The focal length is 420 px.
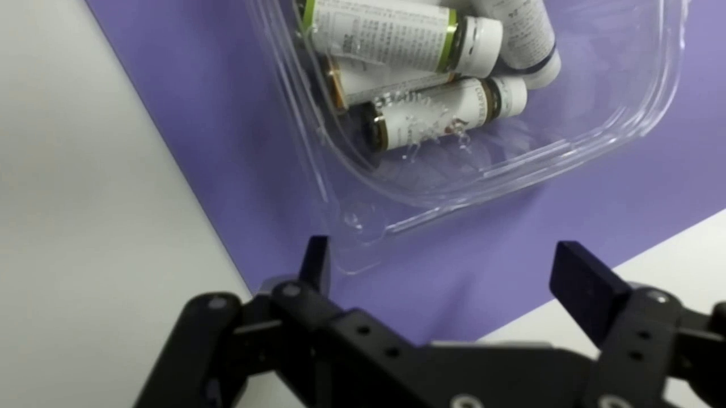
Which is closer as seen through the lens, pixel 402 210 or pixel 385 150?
pixel 385 150

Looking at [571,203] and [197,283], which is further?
[571,203]

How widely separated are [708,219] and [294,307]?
31.5cm

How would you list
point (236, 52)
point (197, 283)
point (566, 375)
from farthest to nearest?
point (197, 283)
point (236, 52)
point (566, 375)

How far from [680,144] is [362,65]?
8.72 inches

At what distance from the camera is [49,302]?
0.193 meters

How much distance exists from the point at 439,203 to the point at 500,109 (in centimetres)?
5.8

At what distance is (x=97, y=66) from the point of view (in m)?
0.171

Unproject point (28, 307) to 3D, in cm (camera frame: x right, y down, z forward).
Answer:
(-15.4, 4.7, 19.1)

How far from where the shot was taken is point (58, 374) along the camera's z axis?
7.99 inches

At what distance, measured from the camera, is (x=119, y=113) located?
7.01 inches

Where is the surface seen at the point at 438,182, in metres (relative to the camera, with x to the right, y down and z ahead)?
(0.040, -0.013, 0.225)

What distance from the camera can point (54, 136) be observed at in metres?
0.174

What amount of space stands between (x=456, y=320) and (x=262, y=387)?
0.396 ft

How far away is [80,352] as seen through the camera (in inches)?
7.97

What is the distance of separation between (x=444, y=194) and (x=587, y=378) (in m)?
0.156

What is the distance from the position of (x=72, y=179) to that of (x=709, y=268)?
1.314 feet

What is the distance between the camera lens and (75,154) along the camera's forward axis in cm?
17.8

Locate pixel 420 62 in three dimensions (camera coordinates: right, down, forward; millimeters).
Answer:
(22, -57, 163)

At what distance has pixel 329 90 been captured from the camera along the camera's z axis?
0.187m

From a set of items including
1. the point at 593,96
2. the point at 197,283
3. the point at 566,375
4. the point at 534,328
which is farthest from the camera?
the point at 534,328

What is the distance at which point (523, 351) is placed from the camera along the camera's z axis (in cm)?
9.5

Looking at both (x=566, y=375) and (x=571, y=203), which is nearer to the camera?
(x=566, y=375)
